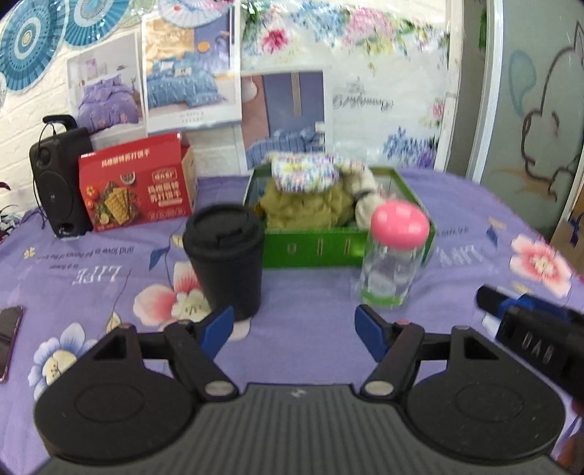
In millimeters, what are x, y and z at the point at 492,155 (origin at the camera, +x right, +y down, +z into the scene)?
(568, -260, 629)

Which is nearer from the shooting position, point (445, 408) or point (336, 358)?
point (445, 408)

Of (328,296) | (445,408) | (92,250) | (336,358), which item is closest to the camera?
(445,408)

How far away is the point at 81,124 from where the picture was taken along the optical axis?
42.6 cm

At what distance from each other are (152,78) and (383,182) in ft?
1.730

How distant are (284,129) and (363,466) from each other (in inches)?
22.42

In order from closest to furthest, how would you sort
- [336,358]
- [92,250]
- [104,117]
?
[336,358]
[92,250]
[104,117]

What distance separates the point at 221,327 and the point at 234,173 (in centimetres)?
52.1

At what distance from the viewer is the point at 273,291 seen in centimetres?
35.2

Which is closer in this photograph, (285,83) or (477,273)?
(477,273)

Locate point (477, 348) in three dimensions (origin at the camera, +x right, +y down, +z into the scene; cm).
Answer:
(6.2, 3.7, 7.5)

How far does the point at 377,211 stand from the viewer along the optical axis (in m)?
0.283

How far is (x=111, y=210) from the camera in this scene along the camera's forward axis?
436 mm

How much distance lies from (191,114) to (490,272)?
2.043 feet

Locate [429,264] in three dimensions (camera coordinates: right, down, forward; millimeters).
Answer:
(197, 33, 387)

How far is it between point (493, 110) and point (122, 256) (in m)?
0.922

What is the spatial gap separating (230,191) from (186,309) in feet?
1.001

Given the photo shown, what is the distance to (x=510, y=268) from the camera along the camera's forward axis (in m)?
0.378

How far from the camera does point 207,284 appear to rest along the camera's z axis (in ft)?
0.875

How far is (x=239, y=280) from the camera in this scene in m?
0.266

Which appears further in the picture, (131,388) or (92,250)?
(92,250)

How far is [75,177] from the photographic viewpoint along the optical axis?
38.7cm

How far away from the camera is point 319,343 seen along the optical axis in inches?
11.24
